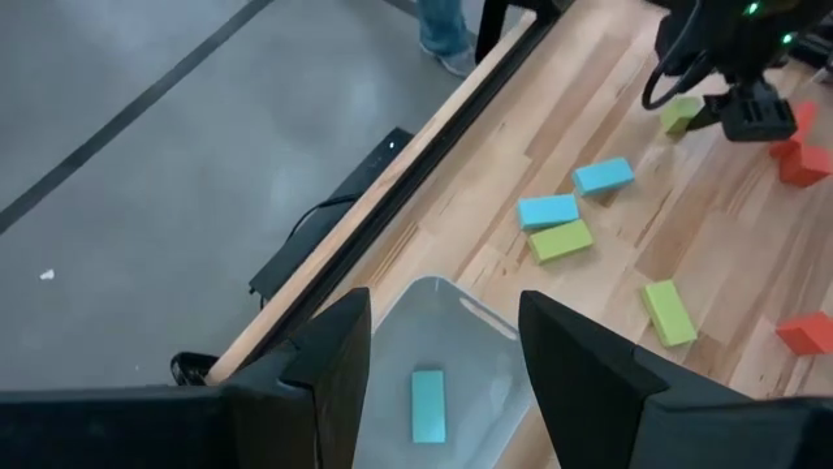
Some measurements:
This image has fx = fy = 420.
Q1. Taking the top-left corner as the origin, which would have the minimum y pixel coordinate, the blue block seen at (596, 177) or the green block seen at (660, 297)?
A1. the blue block

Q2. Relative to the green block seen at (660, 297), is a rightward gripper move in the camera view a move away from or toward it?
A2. toward

